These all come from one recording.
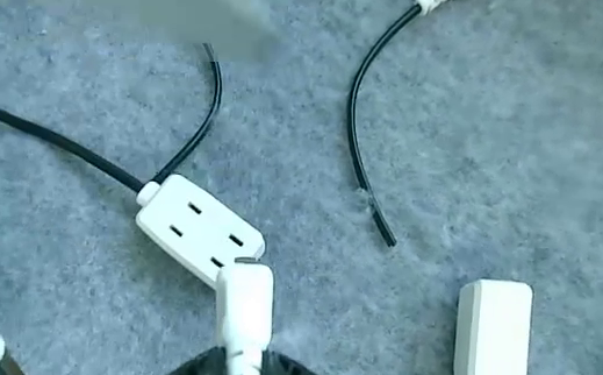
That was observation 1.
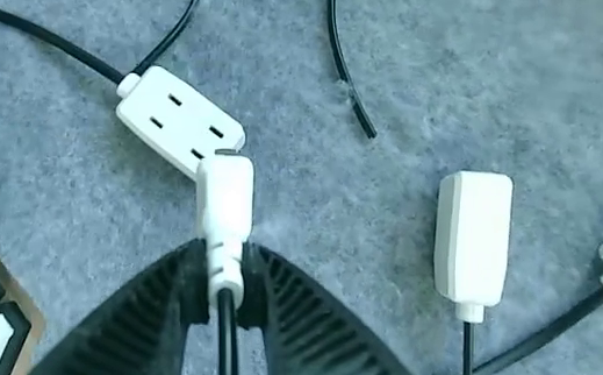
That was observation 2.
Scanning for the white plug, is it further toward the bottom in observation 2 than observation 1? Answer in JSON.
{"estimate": "no"}
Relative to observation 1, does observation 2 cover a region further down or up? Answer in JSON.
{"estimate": "down"}
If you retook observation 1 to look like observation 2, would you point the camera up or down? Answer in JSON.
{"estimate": "down"}
